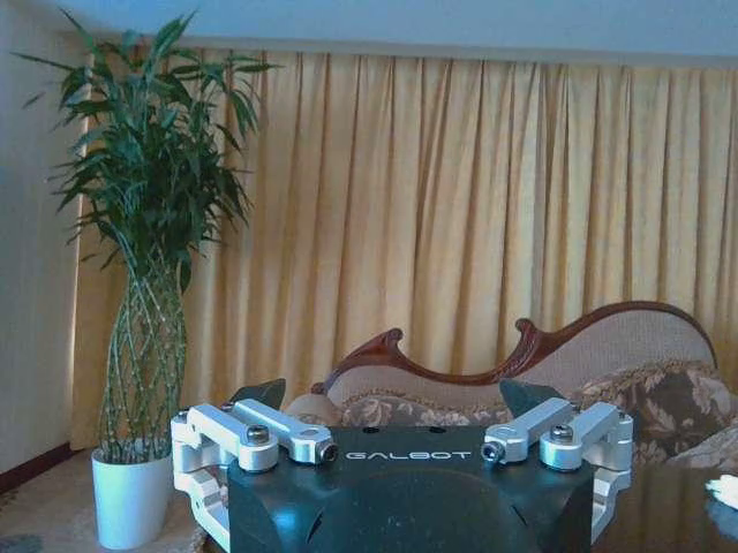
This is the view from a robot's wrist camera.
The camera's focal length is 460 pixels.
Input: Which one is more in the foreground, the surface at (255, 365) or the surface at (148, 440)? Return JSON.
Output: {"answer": "surface at (148, 440)"}
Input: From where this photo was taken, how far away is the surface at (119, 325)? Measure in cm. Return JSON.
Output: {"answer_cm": 180}
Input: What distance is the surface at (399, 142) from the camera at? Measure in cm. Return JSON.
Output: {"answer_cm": 252}
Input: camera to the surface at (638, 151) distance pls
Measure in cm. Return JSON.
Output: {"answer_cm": 249}
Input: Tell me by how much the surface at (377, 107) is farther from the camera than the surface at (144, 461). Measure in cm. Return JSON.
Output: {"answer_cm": 67}
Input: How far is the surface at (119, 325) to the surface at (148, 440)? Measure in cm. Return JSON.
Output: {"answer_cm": 50}
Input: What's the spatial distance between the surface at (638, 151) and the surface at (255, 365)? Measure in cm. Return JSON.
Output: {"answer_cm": 243}
